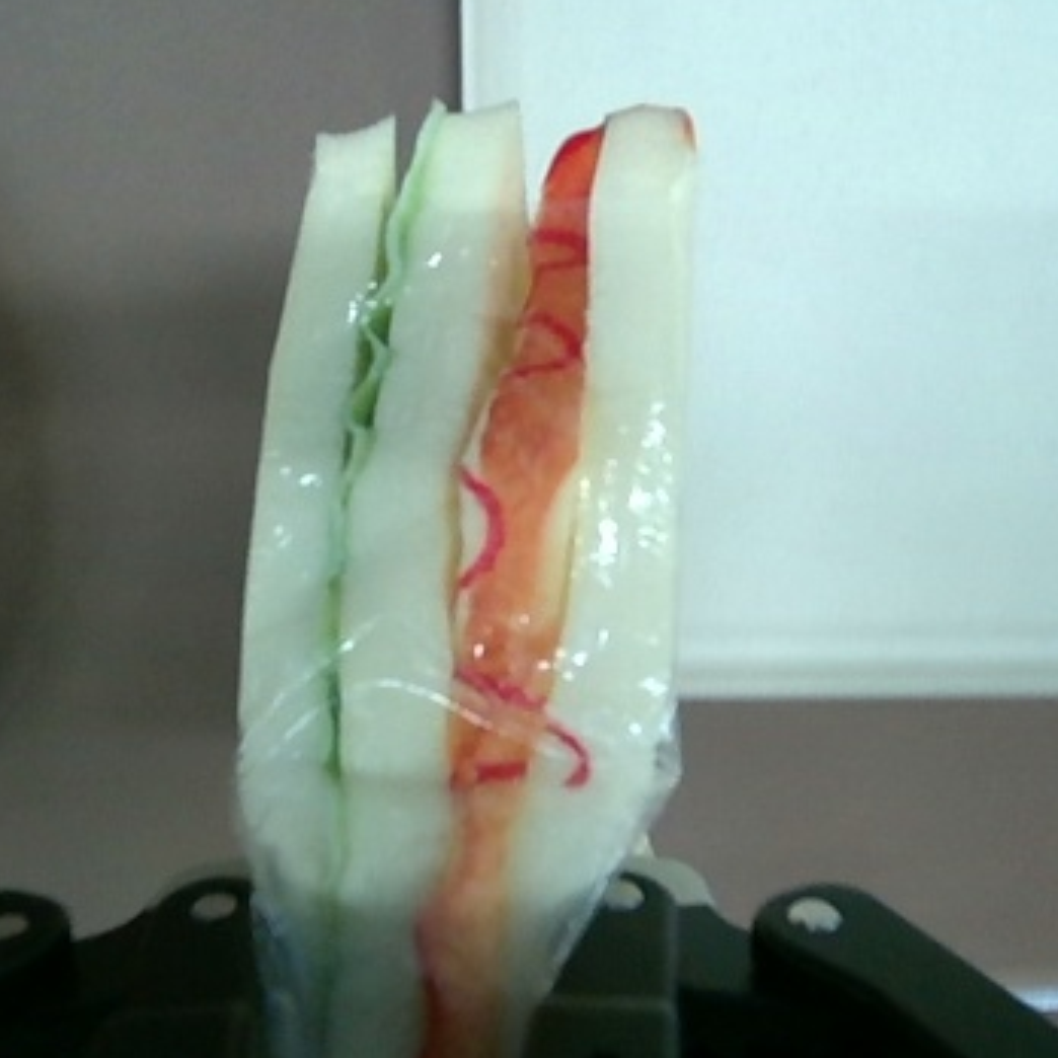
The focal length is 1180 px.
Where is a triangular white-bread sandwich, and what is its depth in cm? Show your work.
Position in the image: (457, 703)
Edge pixels: (246, 615), (672, 628)
Size in the image = sqrt((672 - 246)**2 + (628 - 615)**2) = 426 px
True size ~ 4.5 cm
Distance = focal length * true size / size in the image = 1180 * 4.5 / 426 = 12.5 cm
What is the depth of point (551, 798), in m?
0.114
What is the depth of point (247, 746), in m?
0.118
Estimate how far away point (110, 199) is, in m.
0.328
